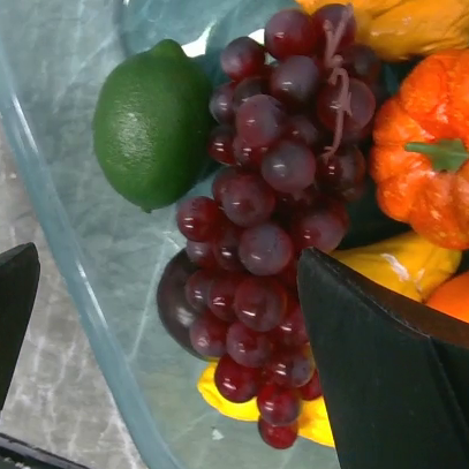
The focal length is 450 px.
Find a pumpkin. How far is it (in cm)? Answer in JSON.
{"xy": [454, 165], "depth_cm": 16.1}
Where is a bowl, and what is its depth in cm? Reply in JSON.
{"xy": [65, 1], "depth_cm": 29.8}
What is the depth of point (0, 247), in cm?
38.0
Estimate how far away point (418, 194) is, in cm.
17.7
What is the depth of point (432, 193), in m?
0.171
